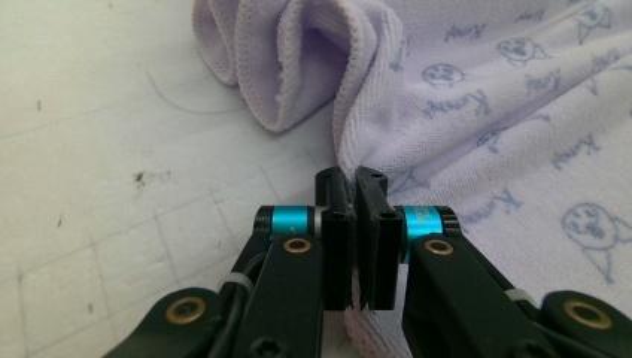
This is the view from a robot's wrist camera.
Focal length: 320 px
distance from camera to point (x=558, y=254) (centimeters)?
9.7 centimeters
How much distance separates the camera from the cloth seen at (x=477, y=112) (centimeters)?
12.2 centimeters
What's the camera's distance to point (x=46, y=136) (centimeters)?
12.1 centimeters
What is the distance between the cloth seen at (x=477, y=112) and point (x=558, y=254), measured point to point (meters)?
0.055 meters
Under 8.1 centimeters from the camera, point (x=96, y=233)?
no
